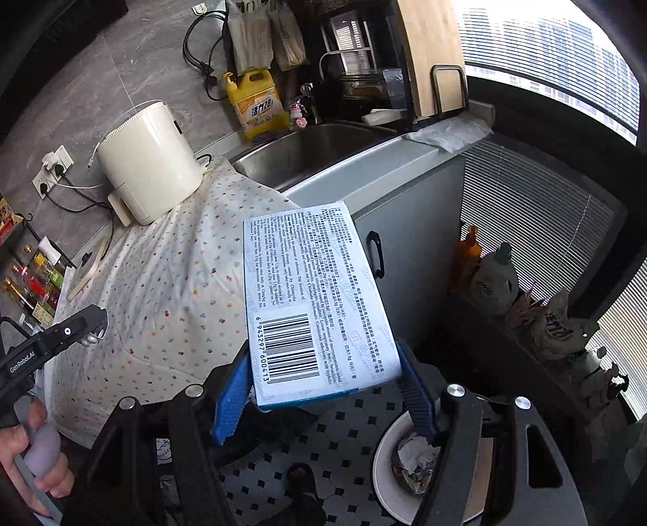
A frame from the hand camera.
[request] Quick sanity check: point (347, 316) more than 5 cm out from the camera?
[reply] Yes.
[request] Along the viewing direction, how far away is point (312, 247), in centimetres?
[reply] 12.8 cm.
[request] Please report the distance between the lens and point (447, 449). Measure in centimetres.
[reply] 4.8 cm.
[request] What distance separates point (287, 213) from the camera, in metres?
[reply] 0.142 m.
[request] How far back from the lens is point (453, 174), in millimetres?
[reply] 447 mm.
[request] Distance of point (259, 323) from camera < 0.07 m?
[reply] No.
